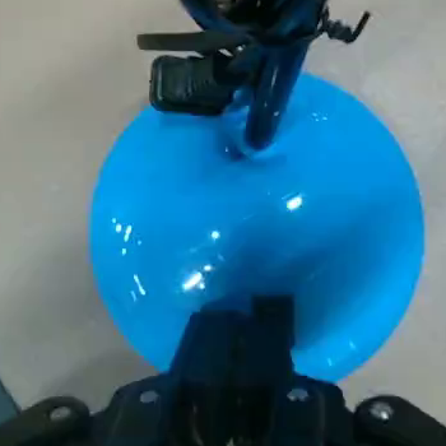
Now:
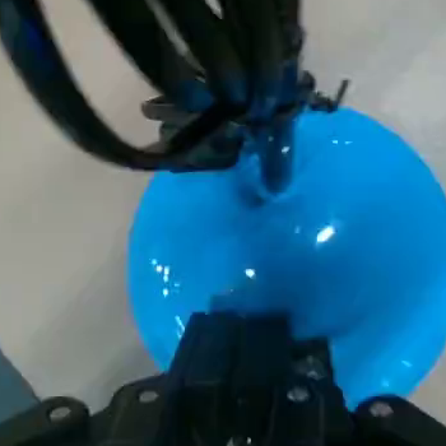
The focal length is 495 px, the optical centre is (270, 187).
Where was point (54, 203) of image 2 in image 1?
[18, 140]
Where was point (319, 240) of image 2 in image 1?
[289, 207]
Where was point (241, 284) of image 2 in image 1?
[206, 247]
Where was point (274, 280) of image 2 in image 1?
[239, 246]
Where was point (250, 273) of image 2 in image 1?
[216, 235]
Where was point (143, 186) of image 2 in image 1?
[116, 134]
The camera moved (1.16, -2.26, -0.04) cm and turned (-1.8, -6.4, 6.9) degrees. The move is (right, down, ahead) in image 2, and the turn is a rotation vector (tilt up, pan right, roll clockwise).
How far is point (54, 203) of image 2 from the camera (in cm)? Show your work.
Match in image 1: (18, 140)
Lens distortion: small
Corrected for the turn = (18, 140) rotated by (1.8, 6.4, -6.9) degrees = (79, 153)
Shift in y = 153 - 203 = -50 px
Pixels from centre = 153 - 187 = -34 px
Depth = (focal length · move down - pixels from centre · move ahead) / shift = (495 · (-2.26) - (-34) · (-0.04)) / (-50) = (-1118.7 - 1.36) / (-50) = -1120.06 / (-50) = 22.4 cm
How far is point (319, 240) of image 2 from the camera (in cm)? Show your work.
Match in image 1: (289, 207)
Lens distortion: small
Corrected for the turn = (289, 207) rotated by (1.8, 6.4, -6.9) degrees = (346, 186)
Shift in y = 186 - 240 = -54 px
Pixels from centre = 186 - 187 = -1 px
Depth = (focal length · move down - pixels from centre · move ahead) / shift = (495 · (-2.26) - (-1) · (-0.04)) / (-54) = (-1118.7 - 0.04) / (-54) = -1118.74 / (-54) = 20.7 cm
